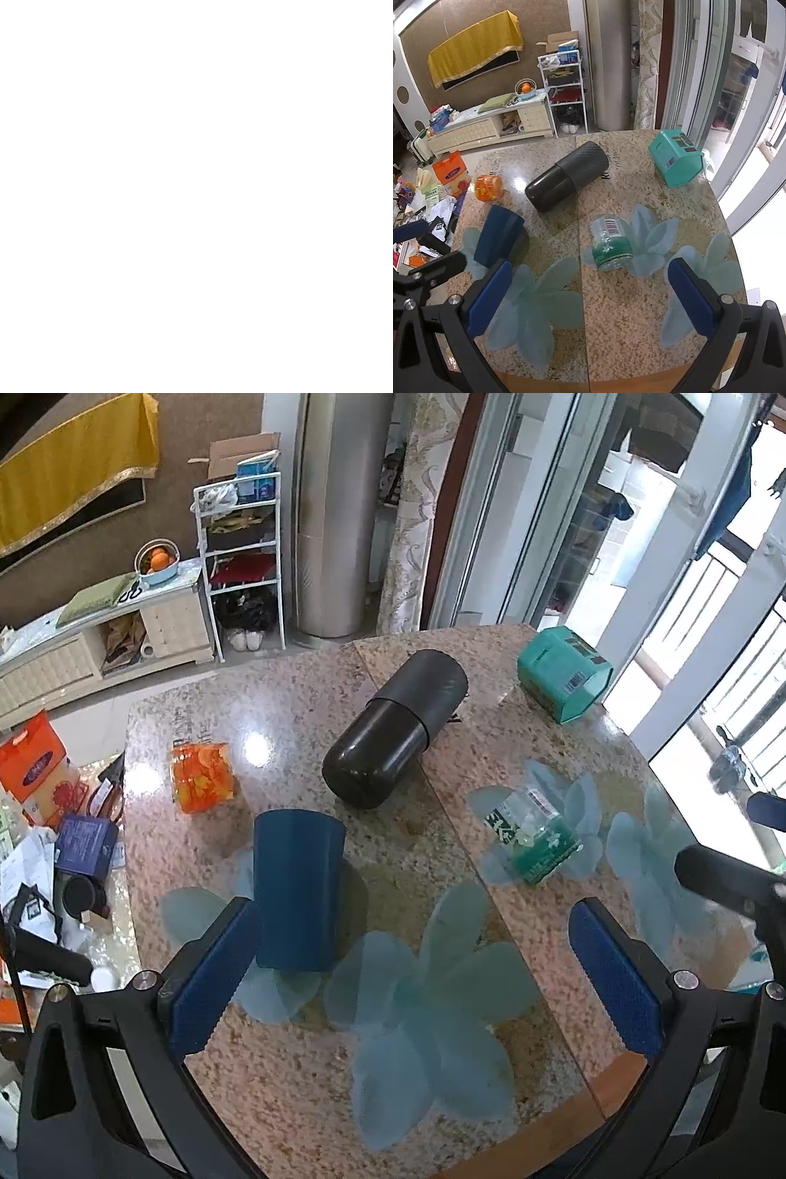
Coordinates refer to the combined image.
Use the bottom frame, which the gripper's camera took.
> How much jaw opening does the large black cylinder @ column 397, row 744 require? In inches, please. Round it. Format: JSON
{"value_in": 3}
> How far is the large black cylinder @ column 397, row 744 from where the picture was taken? In inches, please. Round it. Format: JSON
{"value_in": 13}
